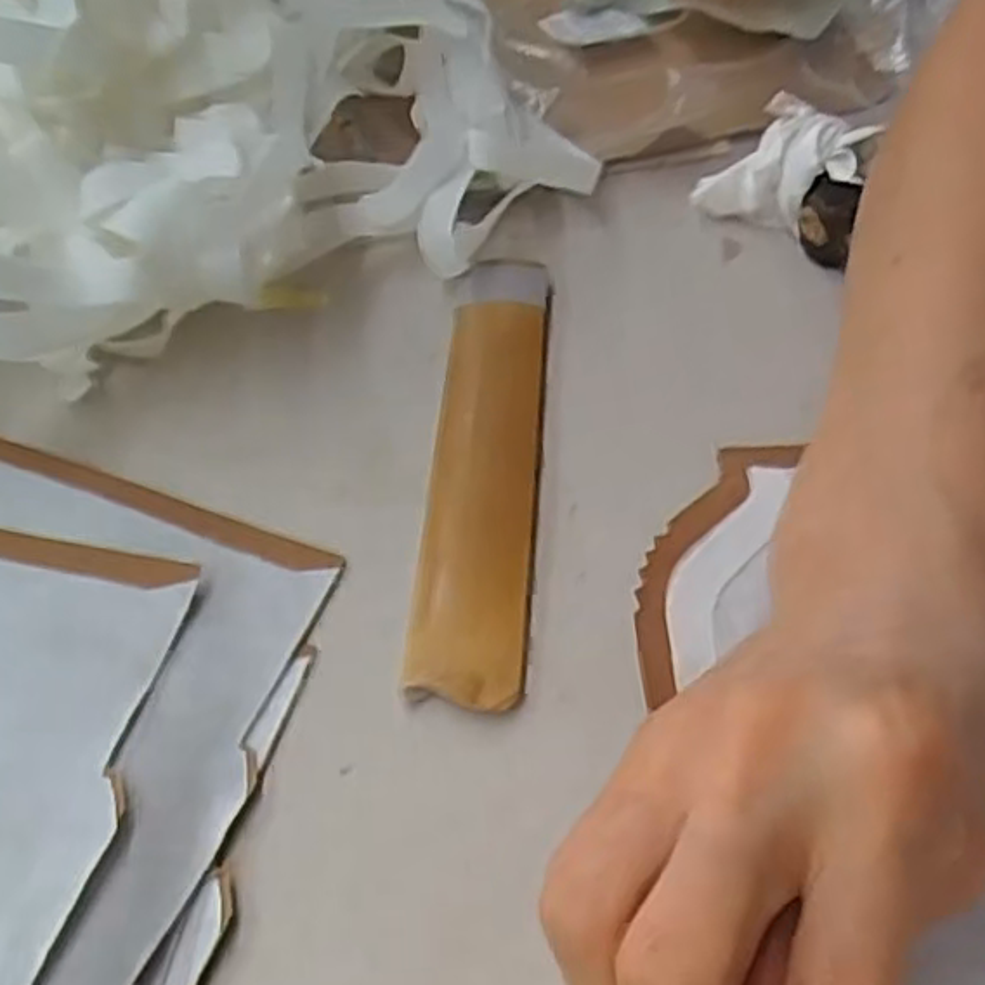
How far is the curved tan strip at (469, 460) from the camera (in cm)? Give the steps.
Edge pixels: (497, 261), (460, 708)
Physical size ≈ 13.5 cm
Apparent size = √((497 − 460)² + (708 − 261)²) = 449 px
Focal length ≈ 1040 px
Distance = focal length × physical size / apparent size = 1040 × 13.5 / 449 = 31.3 cm
